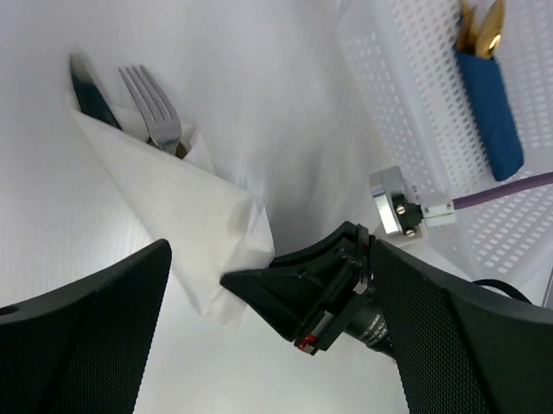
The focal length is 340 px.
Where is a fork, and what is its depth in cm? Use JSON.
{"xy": [155, 109], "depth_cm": 26.6}
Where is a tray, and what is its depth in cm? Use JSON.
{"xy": [406, 112], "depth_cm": 27.1}
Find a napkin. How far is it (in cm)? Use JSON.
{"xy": [187, 216], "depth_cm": 29.1}
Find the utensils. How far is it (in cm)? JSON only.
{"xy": [162, 123], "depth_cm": 27.0}
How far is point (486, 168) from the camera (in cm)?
44.7
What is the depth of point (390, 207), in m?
0.23
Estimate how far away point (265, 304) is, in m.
0.29
